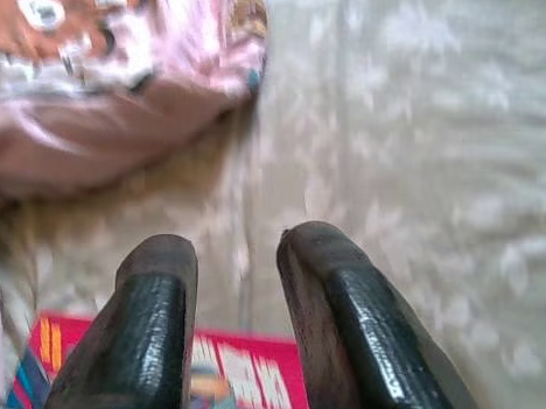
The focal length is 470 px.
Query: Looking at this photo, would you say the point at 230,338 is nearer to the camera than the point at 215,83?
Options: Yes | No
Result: Yes
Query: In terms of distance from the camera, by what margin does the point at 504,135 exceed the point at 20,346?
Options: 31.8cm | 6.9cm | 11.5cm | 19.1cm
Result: 11.5cm
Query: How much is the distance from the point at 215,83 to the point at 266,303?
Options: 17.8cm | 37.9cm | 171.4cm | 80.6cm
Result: 17.8cm
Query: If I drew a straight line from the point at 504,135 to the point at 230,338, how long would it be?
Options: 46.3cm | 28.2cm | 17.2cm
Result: 28.2cm
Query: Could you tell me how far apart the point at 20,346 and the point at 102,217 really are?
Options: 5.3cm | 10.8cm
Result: 10.8cm
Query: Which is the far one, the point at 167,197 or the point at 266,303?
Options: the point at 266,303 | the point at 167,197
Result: the point at 167,197
